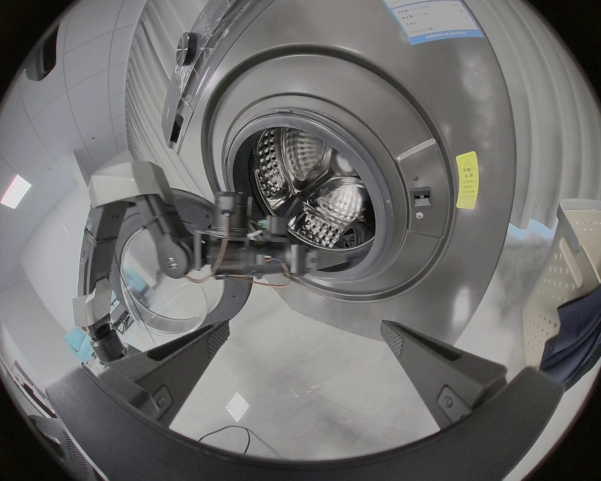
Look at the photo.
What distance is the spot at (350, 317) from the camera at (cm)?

41.8

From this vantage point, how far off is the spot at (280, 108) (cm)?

16.0

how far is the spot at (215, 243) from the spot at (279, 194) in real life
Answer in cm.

43.7

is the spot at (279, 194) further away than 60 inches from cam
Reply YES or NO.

NO

